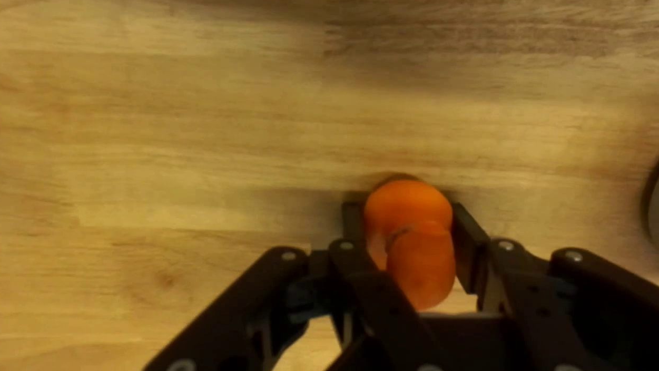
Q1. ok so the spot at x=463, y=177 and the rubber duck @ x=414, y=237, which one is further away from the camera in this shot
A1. spot at x=463, y=177

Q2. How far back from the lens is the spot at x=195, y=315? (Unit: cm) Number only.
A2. 20.5

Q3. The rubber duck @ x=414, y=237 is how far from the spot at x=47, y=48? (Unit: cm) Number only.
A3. 15.0

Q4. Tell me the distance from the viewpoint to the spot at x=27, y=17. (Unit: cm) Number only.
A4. 13.9

